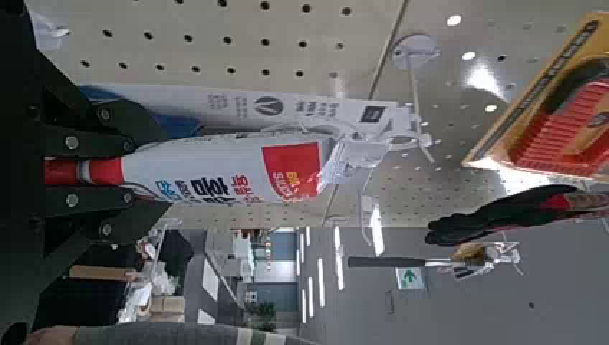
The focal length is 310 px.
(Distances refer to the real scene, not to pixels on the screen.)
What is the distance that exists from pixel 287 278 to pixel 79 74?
5657mm

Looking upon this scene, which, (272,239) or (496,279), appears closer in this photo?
(496,279)

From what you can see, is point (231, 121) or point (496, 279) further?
point (496, 279)

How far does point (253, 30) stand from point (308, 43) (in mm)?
43

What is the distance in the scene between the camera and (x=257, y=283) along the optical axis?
5.686m

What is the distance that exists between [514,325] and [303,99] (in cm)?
215.6

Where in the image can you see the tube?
(230,168)

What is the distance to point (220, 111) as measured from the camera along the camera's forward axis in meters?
0.185

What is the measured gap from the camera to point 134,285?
1.245 m

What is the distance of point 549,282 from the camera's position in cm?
159.6

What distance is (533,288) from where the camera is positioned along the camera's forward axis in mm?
1676

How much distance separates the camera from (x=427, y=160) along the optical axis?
15.56 inches

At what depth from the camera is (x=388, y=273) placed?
3284 mm

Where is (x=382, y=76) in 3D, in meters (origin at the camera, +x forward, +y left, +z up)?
(0.274, -0.067, 0.088)

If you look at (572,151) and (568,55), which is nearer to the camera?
(568,55)

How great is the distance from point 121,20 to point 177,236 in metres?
1.611

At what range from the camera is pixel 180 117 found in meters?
0.189

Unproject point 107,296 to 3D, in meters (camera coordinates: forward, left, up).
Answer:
(1.141, 0.736, -0.446)
